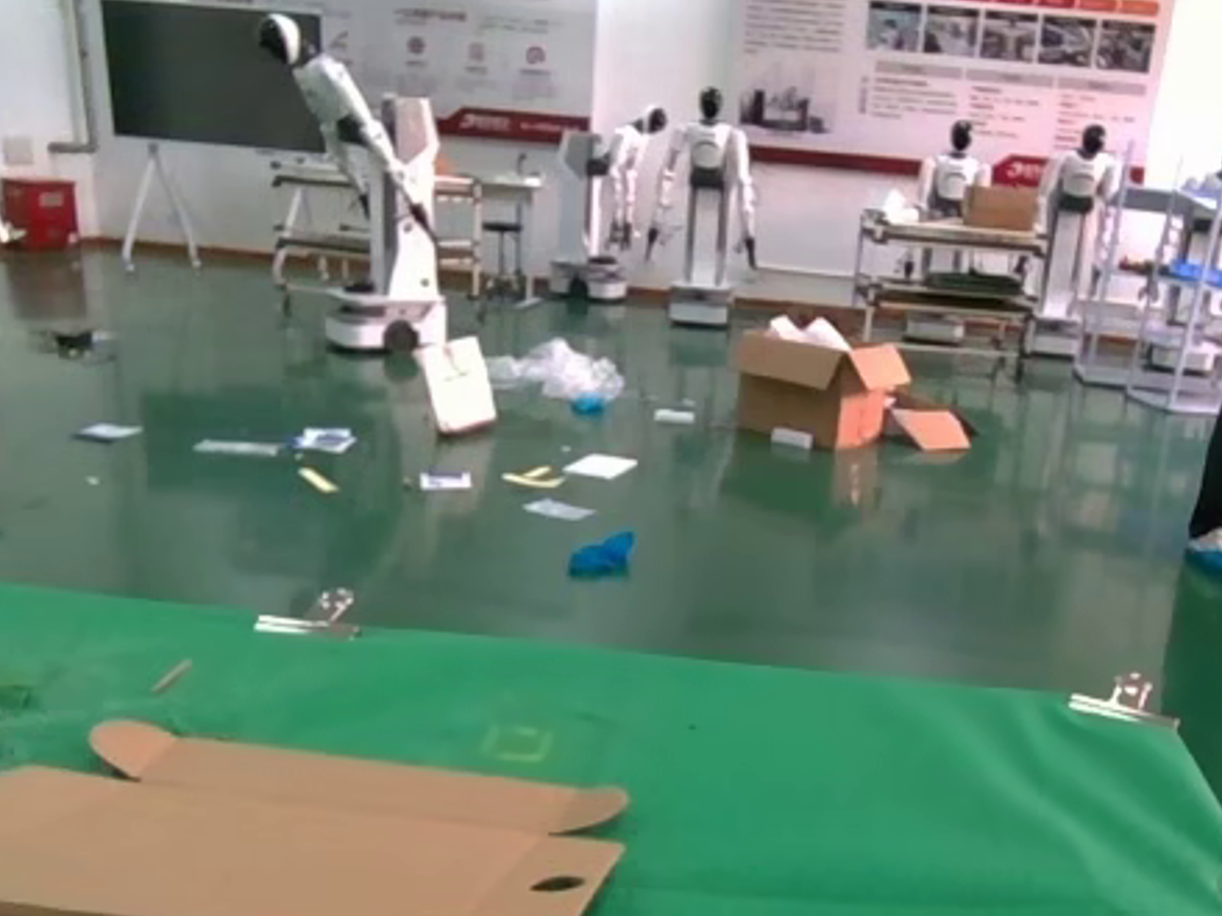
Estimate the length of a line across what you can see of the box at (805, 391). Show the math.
True size ≈ 60.3 cm
Opposite edges: (740, 384), (887, 400)
Apparent size = sqrt((887 - 740)^2 + (400 - 384)^2) = 148 px
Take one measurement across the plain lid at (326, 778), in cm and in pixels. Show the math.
True size ≈ 29.3 cm
Opposite edges: (93, 746), (612, 818)
Apparent size = sqrt((612 - 93)^2 + (818 - 746)^2) = 524 px
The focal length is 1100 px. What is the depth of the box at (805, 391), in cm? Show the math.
Distance = focal length * true size / apparent size = 1100 * 60.3 / 148 = 448.2 cm
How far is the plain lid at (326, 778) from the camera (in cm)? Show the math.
Distance = focal length * true size / apparent size = 1100 * 29.3 / 524 = 61.5 cm
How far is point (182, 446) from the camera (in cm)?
367.0
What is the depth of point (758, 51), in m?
6.001
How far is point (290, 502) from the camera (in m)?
3.276
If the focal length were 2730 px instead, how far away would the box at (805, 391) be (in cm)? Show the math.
Distance = focal length * true size / apparent size = 2730 * 60.3 / 148 = 1112.3 cm
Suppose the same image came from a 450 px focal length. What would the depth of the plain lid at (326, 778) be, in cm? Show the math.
Distance = focal length * true size / apparent size = 450 * 29.3 / 524 = 25.2 cm
